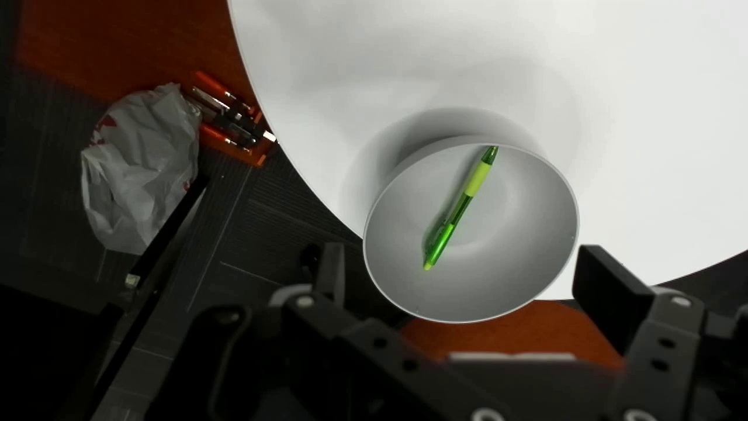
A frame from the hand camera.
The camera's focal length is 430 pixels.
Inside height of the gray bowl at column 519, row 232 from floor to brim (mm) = 60
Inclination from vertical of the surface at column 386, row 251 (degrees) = 27
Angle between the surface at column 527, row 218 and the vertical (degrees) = 36
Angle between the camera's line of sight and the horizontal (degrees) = 61
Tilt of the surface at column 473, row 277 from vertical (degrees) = 30
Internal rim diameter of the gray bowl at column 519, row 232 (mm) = 151
